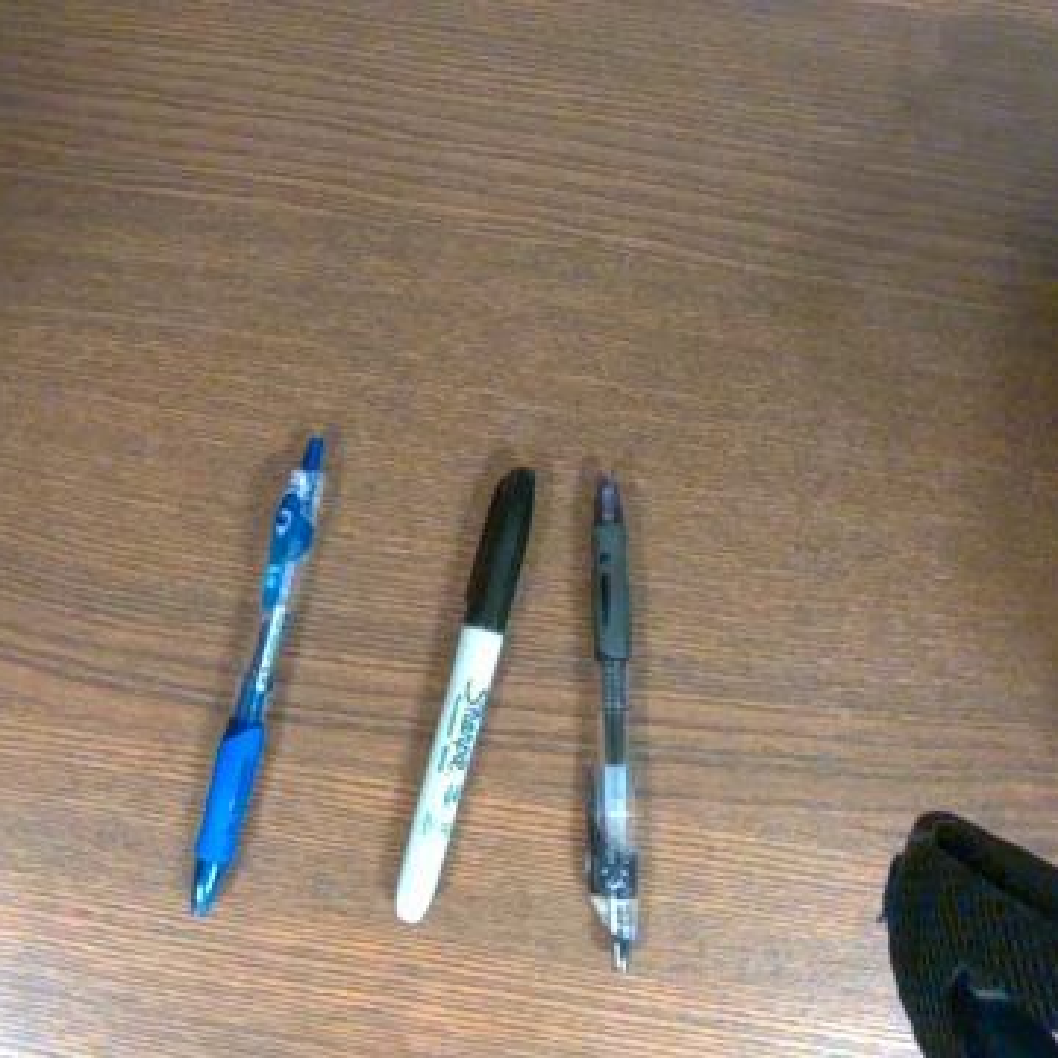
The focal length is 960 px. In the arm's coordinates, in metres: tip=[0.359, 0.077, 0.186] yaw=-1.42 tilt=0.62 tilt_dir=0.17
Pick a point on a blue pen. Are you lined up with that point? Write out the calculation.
Blue pen: pixel (242, 747)
Spot straight below the gripper: (449, 754)
Gap right in the picture ≈ -0.060 m
Gap up in the picture ≈ 0.002 m
Picture right, in the arm's axes = (cos(yaw), sin(yaw)) = (cos(-1.42), sin(-1.42)) = (0.150, -0.989)
Picture up, in the arm's axes = (-sin(yaw), cos(yaw)) = (0.989, 0.150)
Move = gap right · picture right + gap up · picture up = -0.060 · (0.150, -0.989) + 0.002 · (0.989, 0.150) = (-0.007, 0.060) m
Target = tip + move = (0.359, 0.077) + (-0.007, 0.060) = (0.352, 0.137) m
Distance to move = √((-0.007)² + 0.060²) = 0.060 m
Lined up (within 0.02 m)? 0.060 ≥ 0.02, so no
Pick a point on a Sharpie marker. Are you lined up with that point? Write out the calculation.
Sharpie marker: pixel (509, 515)
Spot straight below the gripper: (449, 754)
Gap right in the picture ≈ 0.018 m
Gap up in the picture ≈ 0.071 m
Picture right, in the arm's axes = (cos(yaw), sin(yaw)) = (cos(-1.42), sin(-1.42)) = (0.150, -0.989)
Picture up, in the arm's axes = (-sin(yaw), cos(yaw)) = (0.989, 0.150)
Move = gap right · picture right + gap up · picture up = 0.018 · (0.150, -0.989) + 0.071 · (0.989, 0.150) = (0.073, -0.007) m
Target = tip + move = (0.359, 0.077) + (0.073, -0.007) = (0.432, 0.070) m
Distance to move = √(0.073² + (-0.007)²) = 0.073 m
Lined up (within 0.02 m)? 0.073 ≥ 0.02, so no
